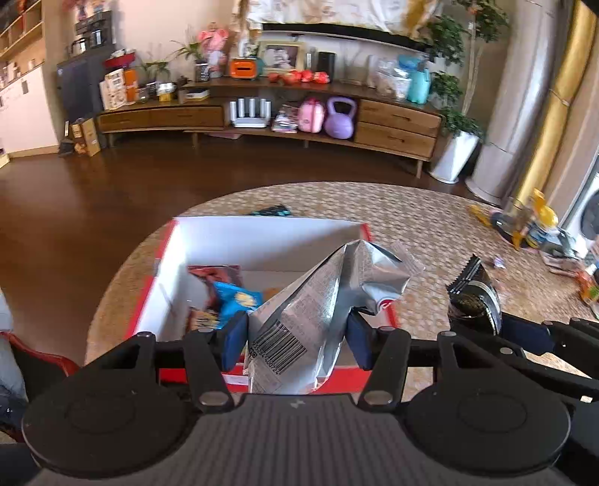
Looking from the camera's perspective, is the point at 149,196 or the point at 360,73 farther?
the point at 360,73

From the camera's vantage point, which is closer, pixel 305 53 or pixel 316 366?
pixel 316 366

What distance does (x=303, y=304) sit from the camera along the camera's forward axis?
0.450ft

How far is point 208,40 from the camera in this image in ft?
4.747

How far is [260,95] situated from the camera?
1.684 meters

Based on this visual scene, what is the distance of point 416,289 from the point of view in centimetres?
44.5

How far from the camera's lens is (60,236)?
47.07 inches

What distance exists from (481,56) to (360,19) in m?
0.811

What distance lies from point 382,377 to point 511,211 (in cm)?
72.1

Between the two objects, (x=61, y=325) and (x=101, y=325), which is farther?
(x=61, y=325)

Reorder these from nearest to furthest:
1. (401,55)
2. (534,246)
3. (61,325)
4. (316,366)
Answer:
(316,366) < (534,246) < (61,325) < (401,55)

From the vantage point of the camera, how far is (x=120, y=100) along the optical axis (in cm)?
165.1

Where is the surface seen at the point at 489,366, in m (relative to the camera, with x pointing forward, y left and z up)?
(0.065, -0.059, -0.036)

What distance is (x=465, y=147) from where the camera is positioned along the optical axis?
4.841 ft

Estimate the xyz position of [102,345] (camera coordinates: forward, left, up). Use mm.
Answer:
(327, 289, -144)

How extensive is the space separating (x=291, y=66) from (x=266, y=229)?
170.0 cm

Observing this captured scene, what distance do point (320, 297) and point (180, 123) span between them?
1962 mm

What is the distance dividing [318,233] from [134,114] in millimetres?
1999

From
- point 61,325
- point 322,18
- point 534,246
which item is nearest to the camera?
point 534,246

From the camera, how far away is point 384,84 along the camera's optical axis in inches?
54.54

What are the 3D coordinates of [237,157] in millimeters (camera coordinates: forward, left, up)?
(1742, 389, 599)

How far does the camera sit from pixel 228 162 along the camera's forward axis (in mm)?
1701

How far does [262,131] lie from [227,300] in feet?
5.248
